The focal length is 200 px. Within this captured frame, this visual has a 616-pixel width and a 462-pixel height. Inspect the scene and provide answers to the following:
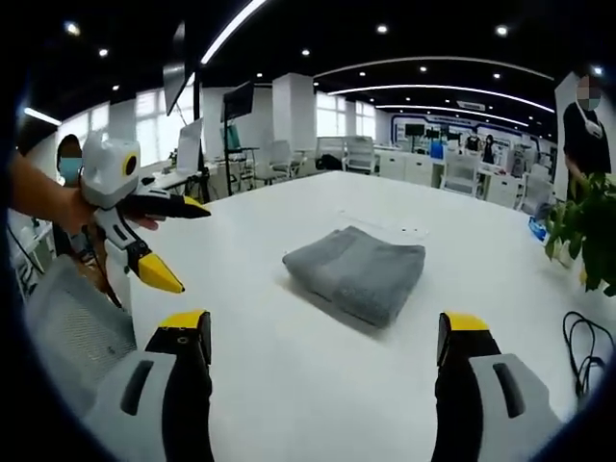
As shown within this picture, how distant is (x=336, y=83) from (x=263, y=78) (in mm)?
2015

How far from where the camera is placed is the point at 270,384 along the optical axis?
6.69 inches

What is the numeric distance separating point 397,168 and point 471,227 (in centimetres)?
235.7

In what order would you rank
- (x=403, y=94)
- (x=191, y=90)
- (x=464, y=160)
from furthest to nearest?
(x=403, y=94) → (x=191, y=90) → (x=464, y=160)

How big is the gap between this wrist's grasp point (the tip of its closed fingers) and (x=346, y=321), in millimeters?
151

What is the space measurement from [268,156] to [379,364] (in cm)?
392.2

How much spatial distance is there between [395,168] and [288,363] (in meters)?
2.856

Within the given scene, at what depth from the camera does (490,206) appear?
2.209 ft

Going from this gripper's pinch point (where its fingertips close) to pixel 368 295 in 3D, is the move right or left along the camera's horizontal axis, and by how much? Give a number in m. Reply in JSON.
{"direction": "right", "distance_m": 0.052}

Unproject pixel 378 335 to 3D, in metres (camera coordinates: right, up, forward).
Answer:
(0.077, -0.141, 0.230)

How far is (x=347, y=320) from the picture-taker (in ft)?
0.844

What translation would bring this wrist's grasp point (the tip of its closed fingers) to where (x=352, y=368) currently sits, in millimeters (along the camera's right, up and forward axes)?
(27, -106, 62)

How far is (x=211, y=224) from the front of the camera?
1.842 ft

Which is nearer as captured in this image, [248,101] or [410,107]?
[248,101]

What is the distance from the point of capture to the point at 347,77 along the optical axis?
4.192 metres

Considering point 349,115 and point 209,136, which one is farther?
point 349,115

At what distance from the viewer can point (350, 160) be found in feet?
9.818

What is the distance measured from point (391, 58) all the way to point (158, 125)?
197.23 inches

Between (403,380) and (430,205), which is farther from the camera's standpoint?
(430,205)

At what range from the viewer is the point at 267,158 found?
3.674 meters

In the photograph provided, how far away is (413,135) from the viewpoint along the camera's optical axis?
488.3 cm

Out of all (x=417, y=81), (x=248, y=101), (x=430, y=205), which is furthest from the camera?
(x=417, y=81)

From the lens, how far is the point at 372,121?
19.441ft

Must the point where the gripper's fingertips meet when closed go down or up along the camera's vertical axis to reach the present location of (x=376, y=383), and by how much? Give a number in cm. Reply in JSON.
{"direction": "down", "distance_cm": 11.6}

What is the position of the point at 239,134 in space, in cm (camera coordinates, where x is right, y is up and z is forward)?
(-184.6, 213.8, 411.1)

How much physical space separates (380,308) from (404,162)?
2731 mm

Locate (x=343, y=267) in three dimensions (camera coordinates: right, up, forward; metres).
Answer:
(0.037, -0.062, 0.308)
